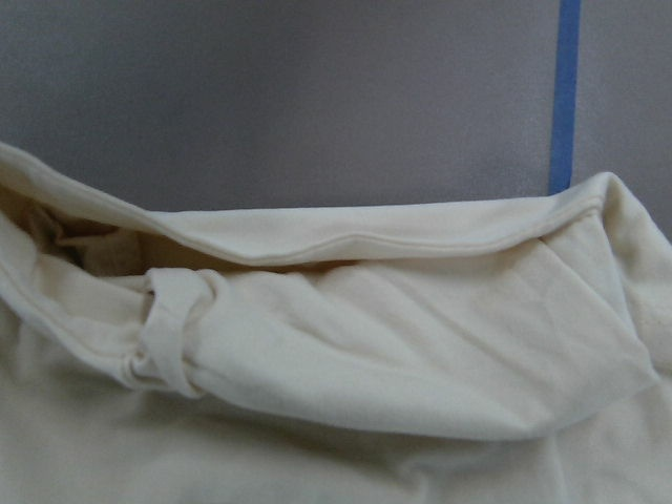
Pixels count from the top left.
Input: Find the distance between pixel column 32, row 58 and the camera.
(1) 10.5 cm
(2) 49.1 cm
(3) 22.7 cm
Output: 3
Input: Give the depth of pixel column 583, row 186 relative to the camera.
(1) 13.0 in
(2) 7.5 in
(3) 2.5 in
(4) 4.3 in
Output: 2
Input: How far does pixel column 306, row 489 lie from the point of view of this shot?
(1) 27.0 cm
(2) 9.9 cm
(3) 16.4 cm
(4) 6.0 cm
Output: 3
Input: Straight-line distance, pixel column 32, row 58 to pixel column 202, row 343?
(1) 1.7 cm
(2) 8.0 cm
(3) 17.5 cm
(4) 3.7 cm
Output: 3
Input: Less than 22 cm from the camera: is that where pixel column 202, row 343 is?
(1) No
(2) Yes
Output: 2
